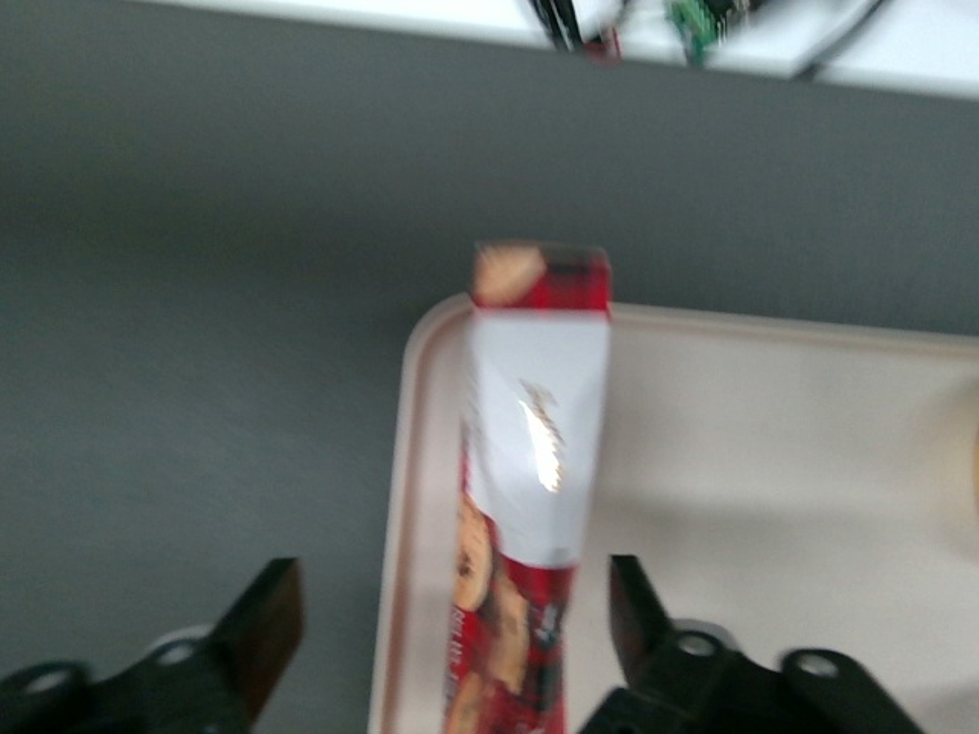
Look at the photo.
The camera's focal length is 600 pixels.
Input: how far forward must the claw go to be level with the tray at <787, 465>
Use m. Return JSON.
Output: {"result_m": 0.109}
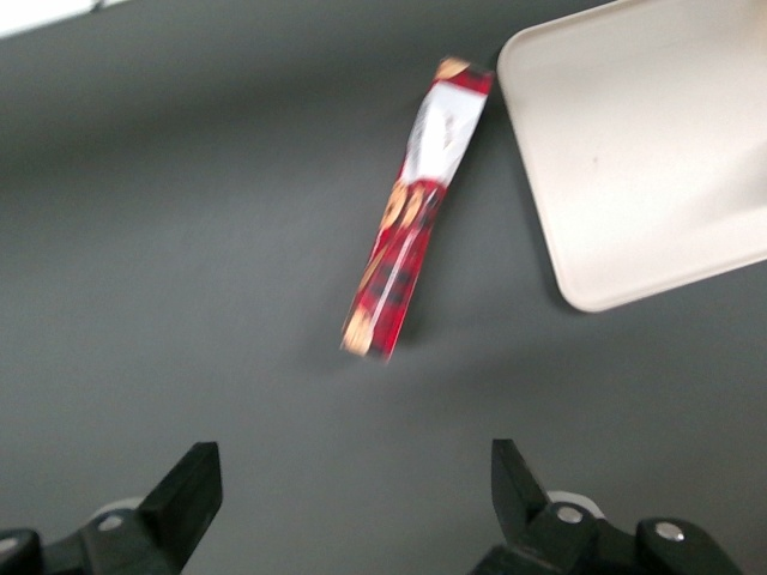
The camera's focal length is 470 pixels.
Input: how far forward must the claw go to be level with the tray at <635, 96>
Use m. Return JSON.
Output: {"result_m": 0.297}
